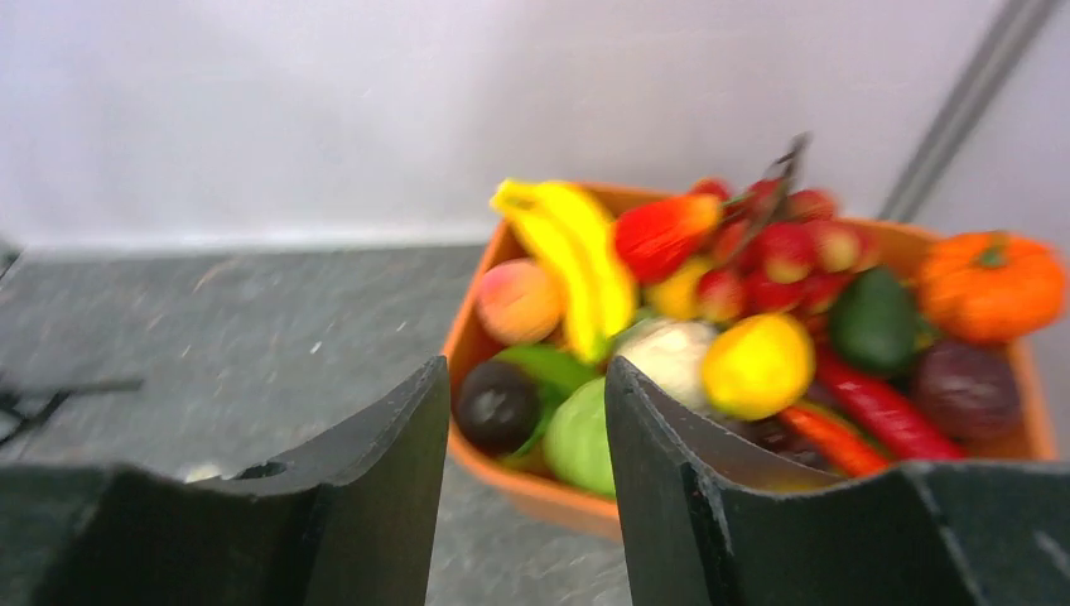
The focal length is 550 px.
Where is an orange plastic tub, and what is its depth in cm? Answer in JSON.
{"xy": [552, 501], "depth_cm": 33.3}
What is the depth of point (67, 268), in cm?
72.7
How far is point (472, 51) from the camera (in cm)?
51.6
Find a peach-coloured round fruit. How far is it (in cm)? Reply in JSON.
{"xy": [517, 293], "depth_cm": 40.4}
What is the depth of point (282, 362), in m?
0.60
